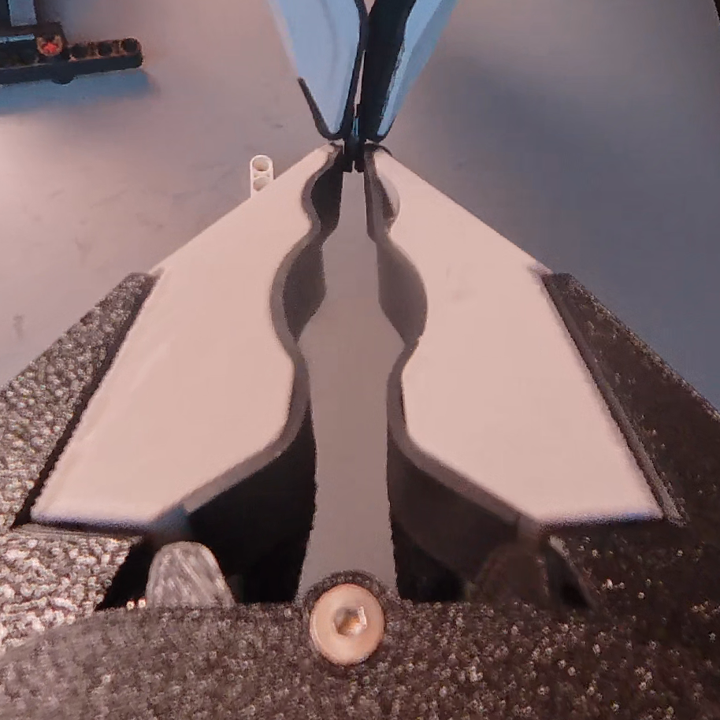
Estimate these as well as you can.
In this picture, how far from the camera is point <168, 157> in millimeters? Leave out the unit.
203
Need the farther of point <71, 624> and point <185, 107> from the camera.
point <185, 107>
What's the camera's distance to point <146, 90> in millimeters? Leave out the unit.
208
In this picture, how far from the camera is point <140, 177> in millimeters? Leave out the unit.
199
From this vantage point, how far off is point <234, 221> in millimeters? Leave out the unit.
107
